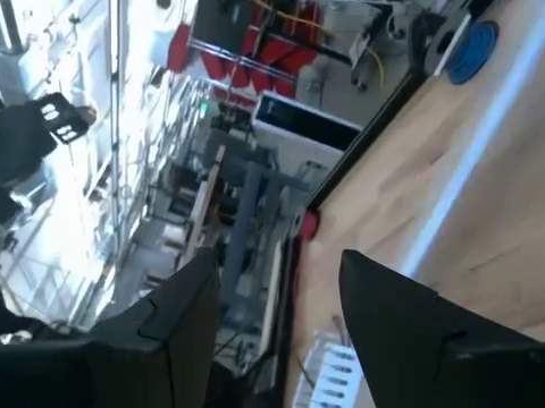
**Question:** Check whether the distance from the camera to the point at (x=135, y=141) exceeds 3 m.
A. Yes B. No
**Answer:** A

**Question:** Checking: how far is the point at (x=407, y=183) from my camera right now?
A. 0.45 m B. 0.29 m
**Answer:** A

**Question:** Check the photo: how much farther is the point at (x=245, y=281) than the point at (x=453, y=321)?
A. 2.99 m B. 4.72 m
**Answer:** A

